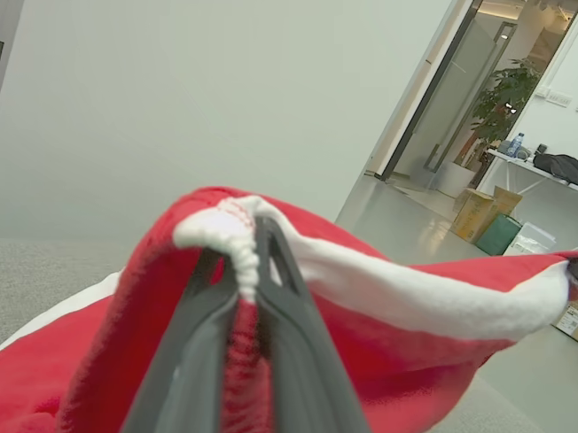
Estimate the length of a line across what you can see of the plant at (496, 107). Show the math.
True size: about 96.7 cm
Opposite edges: (463, 161), (527, 60)
Size in the image = sqrt((527 - 463)^2 + (161 - 60)^2) = 120 px
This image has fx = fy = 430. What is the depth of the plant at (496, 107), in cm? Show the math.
Distance = focal length * true size / size in the image = 430 * 96.7 / 120 = 346.5 cm
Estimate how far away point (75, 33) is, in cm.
61.3
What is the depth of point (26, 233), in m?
0.715
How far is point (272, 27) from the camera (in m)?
0.806
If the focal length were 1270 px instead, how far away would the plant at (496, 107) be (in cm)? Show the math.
Distance = focal length * true size / size in the image = 1270 * 96.7 / 120 = 1023.4 cm
